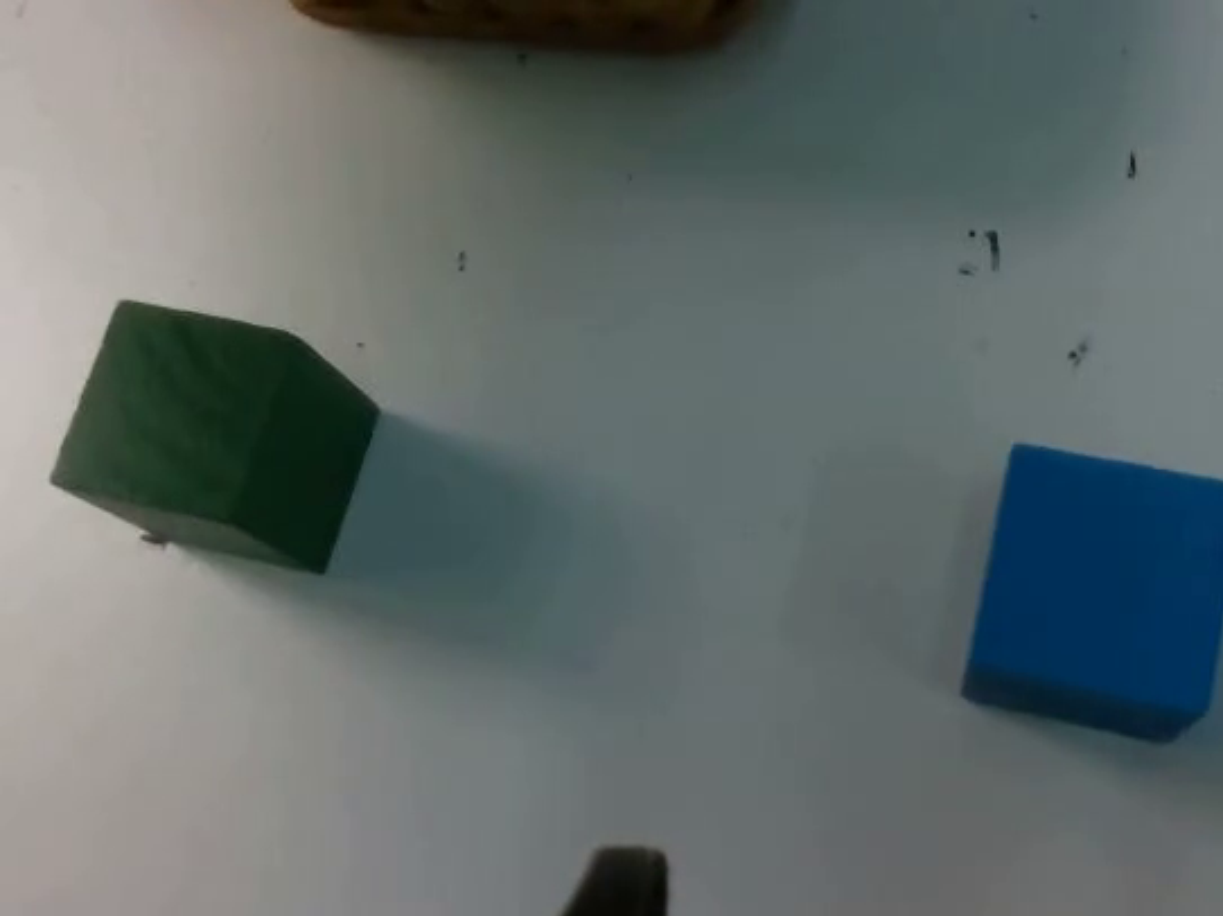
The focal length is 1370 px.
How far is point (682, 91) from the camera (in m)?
0.39
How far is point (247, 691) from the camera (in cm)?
36.5
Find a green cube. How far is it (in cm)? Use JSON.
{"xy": [210, 436], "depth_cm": 32.8}
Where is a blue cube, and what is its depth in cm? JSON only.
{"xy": [1104, 587], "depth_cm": 28.7}
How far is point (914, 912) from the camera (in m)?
0.33
